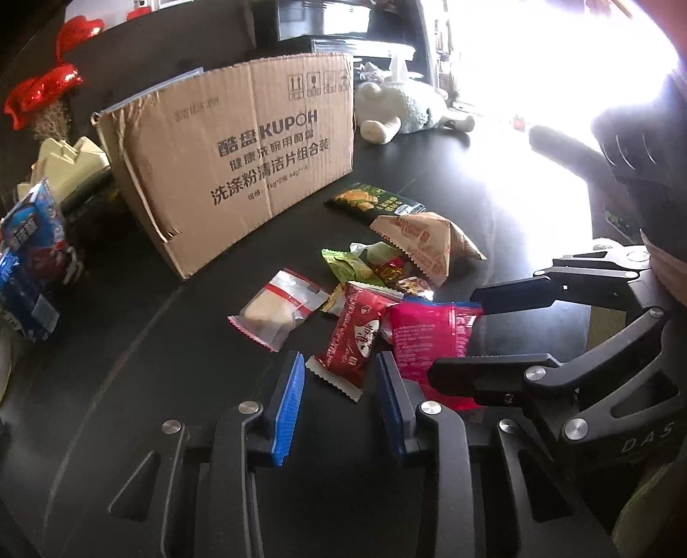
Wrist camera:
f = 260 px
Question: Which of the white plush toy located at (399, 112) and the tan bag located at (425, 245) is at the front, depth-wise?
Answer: tan bag

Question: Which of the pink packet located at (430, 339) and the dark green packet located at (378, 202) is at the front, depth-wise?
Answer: pink packet

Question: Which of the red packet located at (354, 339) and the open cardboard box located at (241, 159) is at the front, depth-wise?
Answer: red packet

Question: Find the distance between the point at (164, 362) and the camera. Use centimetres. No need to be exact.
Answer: 15

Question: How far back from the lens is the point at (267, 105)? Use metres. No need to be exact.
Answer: 0.16

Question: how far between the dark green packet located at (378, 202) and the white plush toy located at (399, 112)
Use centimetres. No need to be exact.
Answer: 28

